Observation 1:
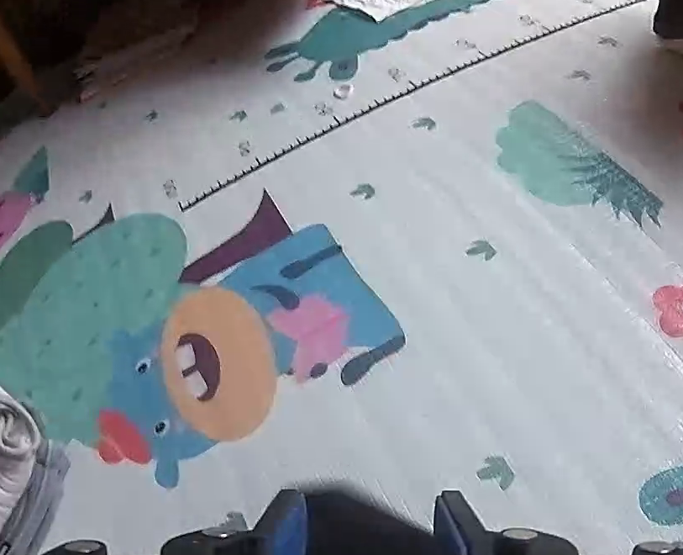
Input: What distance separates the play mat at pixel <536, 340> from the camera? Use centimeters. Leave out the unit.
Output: 45.7
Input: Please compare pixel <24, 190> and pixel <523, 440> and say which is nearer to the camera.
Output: pixel <523, 440>
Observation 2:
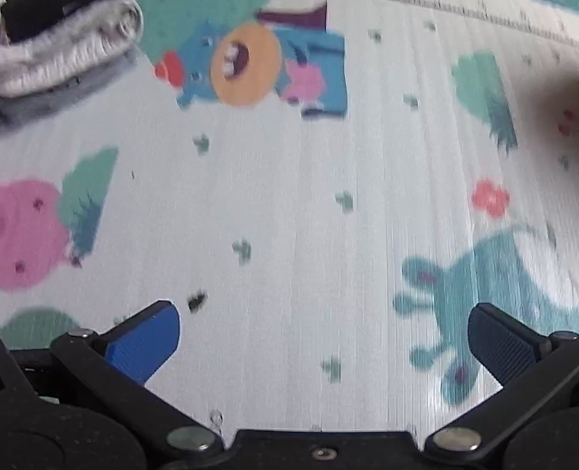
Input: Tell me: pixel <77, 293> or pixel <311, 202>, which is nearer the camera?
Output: pixel <77, 293>
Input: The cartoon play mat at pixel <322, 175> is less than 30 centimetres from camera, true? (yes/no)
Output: No.
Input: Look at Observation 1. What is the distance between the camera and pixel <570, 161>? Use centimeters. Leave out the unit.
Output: 56.9
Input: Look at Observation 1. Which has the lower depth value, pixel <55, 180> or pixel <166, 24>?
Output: pixel <55, 180>
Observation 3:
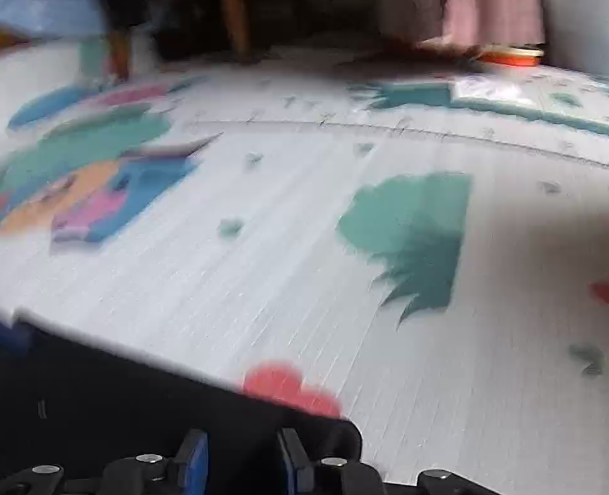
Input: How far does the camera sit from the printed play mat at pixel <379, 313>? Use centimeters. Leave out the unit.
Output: 26.2
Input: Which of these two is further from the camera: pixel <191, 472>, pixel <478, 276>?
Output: pixel <478, 276>
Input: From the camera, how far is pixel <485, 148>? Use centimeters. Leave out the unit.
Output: 48.4
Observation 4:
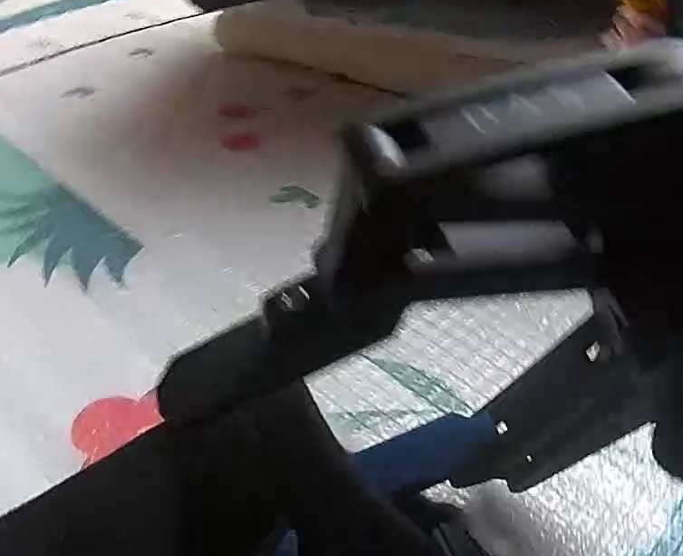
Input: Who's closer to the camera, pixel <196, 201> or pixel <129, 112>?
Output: pixel <196, 201>
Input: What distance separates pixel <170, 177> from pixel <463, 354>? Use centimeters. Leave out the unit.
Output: 21.4
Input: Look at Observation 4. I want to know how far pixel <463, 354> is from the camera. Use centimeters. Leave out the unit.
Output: 29.4
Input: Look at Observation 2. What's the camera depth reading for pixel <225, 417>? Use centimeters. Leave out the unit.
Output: 42.6
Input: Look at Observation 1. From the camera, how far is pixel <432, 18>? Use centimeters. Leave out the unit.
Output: 81.3
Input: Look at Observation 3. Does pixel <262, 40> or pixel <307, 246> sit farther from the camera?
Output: pixel <262, 40>
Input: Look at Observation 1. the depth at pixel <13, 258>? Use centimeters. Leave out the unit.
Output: 74.2
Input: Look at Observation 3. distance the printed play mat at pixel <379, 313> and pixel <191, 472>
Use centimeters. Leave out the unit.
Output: 18.3
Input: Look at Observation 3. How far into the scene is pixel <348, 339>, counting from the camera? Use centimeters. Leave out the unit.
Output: 24.5
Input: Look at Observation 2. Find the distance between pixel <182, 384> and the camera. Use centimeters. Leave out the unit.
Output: 43.5
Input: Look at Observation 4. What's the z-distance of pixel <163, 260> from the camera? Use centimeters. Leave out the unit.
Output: 33.4
